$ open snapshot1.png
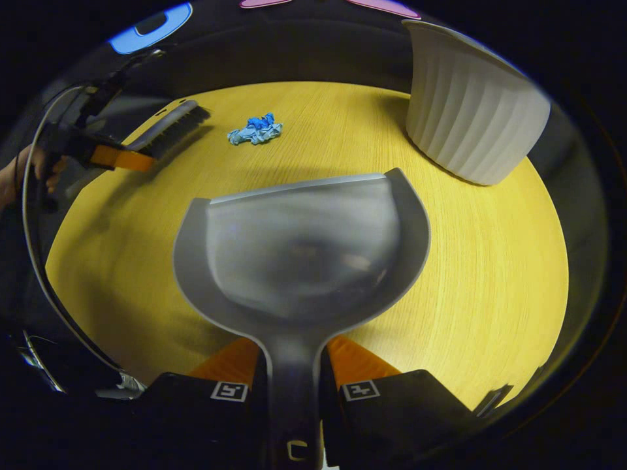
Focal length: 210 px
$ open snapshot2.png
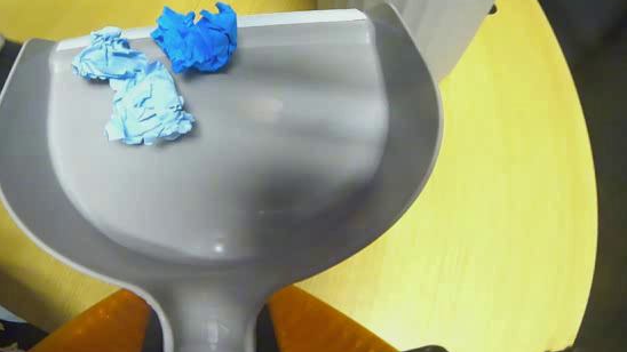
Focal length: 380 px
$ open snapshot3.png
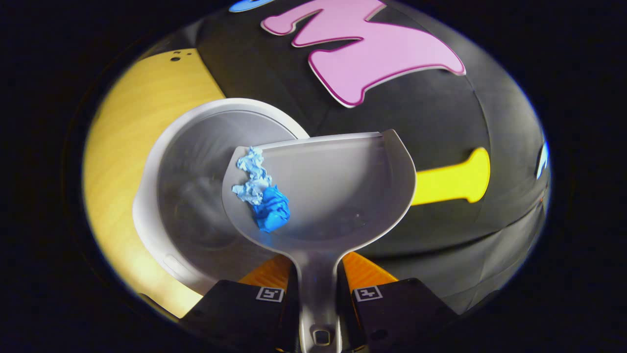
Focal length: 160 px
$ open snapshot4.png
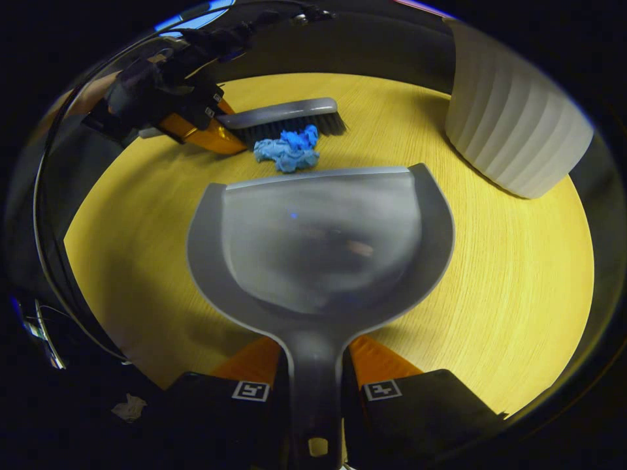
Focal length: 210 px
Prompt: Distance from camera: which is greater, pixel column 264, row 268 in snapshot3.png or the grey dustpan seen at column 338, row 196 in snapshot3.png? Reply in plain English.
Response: Probably the grey dustpan seen at column 338, row 196 in snapshot3.png.

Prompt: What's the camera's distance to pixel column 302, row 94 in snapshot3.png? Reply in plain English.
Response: I'd say 25.7 cm.

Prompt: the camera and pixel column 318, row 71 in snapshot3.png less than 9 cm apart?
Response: No

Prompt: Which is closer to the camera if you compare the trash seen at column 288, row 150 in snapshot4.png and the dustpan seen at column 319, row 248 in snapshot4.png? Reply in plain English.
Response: The dustpan is closest.

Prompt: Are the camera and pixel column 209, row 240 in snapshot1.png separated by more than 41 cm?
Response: No

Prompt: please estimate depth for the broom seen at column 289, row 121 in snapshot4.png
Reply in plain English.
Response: The depth is 20.0 cm.

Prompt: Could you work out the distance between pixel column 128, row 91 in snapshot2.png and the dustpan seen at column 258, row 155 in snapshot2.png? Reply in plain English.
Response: 7.6 cm

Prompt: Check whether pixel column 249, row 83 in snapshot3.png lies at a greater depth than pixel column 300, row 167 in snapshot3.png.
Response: Yes

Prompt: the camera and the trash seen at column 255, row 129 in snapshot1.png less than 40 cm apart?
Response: Yes

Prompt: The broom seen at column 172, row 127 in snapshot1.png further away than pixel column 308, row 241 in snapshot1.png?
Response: Yes

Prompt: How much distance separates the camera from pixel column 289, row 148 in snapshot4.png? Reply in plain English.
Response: I'd say 19.6 cm.

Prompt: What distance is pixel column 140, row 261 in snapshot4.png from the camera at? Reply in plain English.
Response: Approximately 18.5 cm.

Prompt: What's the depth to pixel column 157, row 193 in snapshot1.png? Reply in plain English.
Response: Roughly 22.5 cm from the viewpoint.

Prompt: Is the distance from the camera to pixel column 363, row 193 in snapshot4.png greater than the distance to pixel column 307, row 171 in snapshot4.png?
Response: No

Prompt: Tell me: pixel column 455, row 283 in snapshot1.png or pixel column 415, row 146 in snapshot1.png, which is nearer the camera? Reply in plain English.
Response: Pretty sure it's pixel column 455, row 283 in snapshot1.png.

